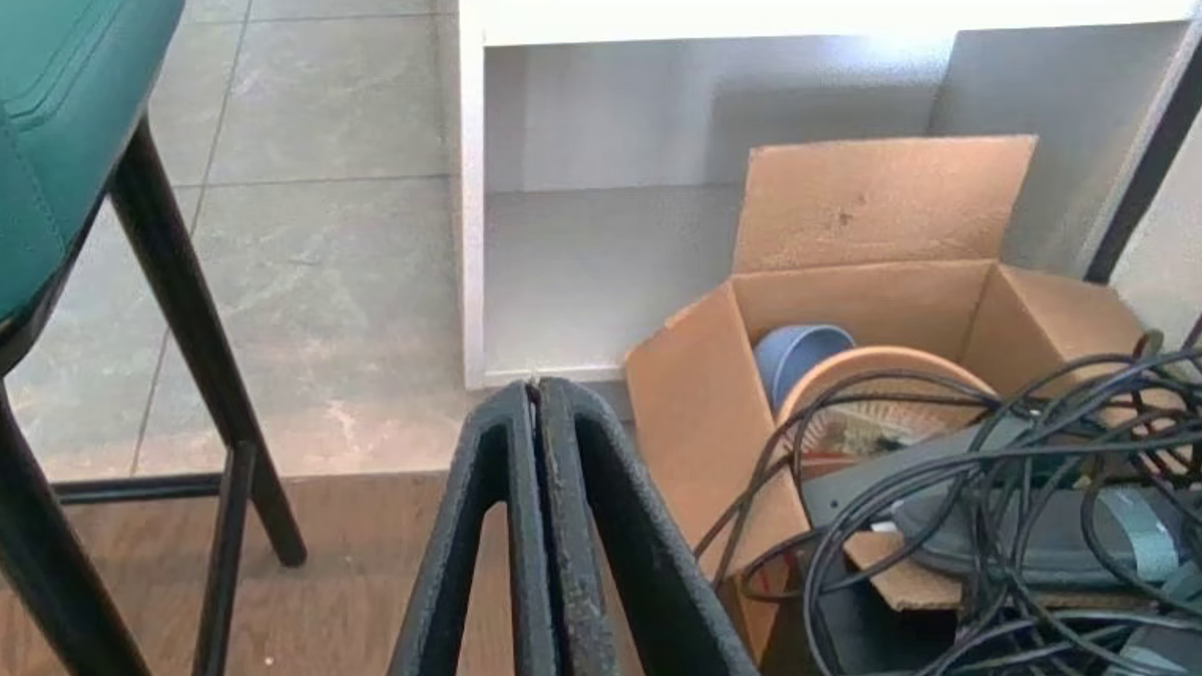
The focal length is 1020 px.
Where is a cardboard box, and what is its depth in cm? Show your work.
Location: (872, 214)
Edge pixels: (628, 389), (1006, 221)
Size in pixels = √((1006 - 628)² + (389 - 221)²) = 414 px
Real size ≈ 35.5 cm
Distance from the camera = focal length × real size / size in pixels = 1020 × 35.5 / 414 = 87.5 cm
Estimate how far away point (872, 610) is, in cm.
60.5
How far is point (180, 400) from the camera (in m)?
1.145
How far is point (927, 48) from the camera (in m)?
1.112
